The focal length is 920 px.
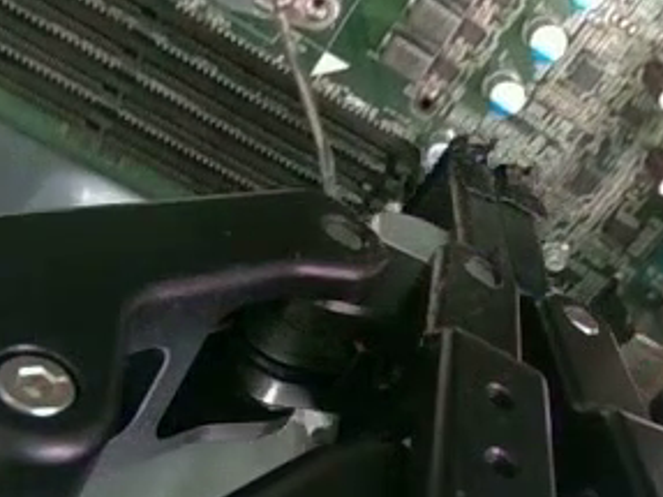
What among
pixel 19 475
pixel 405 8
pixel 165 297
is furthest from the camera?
pixel 405 8

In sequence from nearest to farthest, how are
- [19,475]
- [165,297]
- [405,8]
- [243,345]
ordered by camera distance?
[19,475] → [165,297] → [243,345] → [405,8]

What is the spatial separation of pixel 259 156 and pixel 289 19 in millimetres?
34

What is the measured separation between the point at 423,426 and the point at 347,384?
0.028m

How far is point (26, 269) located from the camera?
82 mm

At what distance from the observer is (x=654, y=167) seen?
0.681 ft

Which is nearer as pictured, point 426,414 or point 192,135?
point 426,414

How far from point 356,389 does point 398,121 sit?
0.110m

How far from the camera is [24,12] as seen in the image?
205 millimetres

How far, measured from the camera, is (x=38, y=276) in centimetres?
8.2

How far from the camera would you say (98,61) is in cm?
20.9

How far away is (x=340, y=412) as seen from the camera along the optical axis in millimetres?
113

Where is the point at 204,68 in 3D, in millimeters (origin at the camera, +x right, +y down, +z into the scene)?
(-28, -40, 208)

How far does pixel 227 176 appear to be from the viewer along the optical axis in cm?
22.2

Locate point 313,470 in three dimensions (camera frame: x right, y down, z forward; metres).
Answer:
(-0.002, 0.020, 0.081)

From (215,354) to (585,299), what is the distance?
147 millimetres

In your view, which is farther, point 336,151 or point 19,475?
point 336,151

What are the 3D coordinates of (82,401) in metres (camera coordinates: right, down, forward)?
(-0.019, 0.012, 0.071)

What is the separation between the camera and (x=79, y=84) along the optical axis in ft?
0.696

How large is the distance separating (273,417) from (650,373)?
13.5 centimetres

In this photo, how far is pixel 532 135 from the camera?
8.32 inches

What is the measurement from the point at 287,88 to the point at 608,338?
4.41 inches

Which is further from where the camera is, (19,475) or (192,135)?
(192,135)
